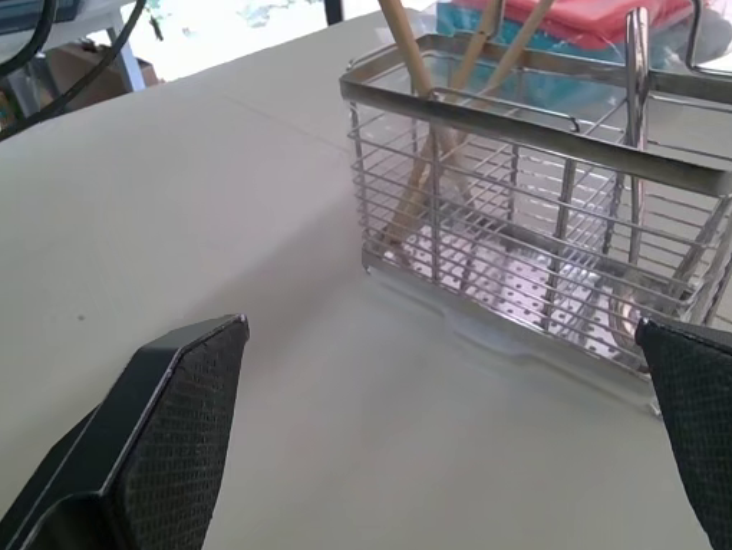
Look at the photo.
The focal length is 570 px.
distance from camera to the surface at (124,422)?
2.4 in.
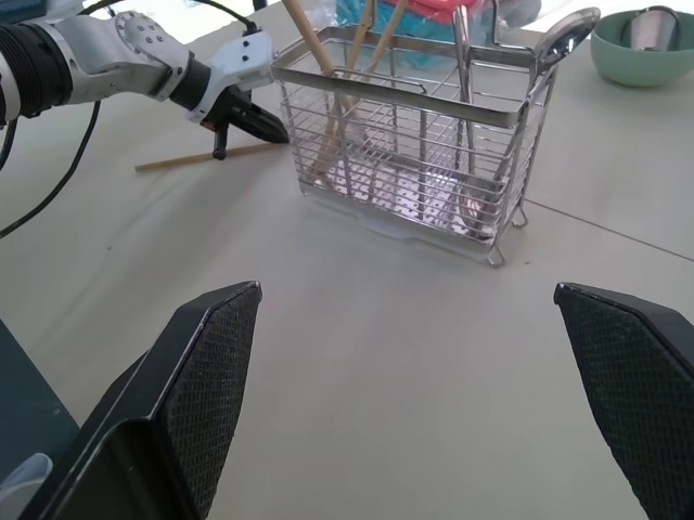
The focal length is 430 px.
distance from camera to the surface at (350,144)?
14.7 in.
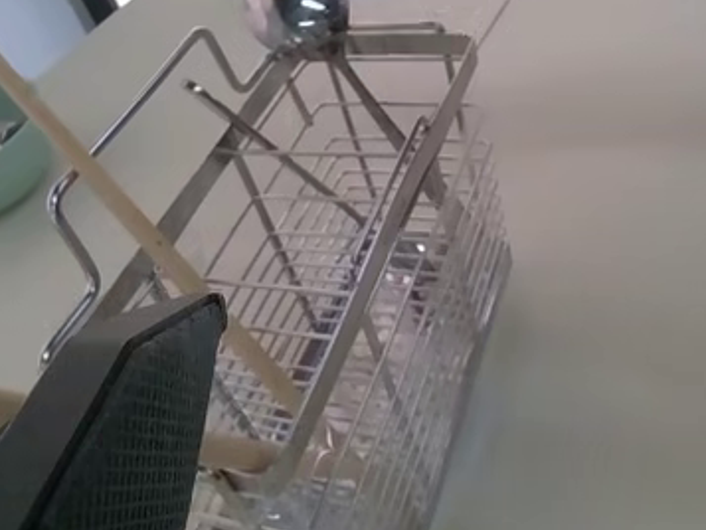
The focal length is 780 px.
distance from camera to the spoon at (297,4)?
12.6 in.
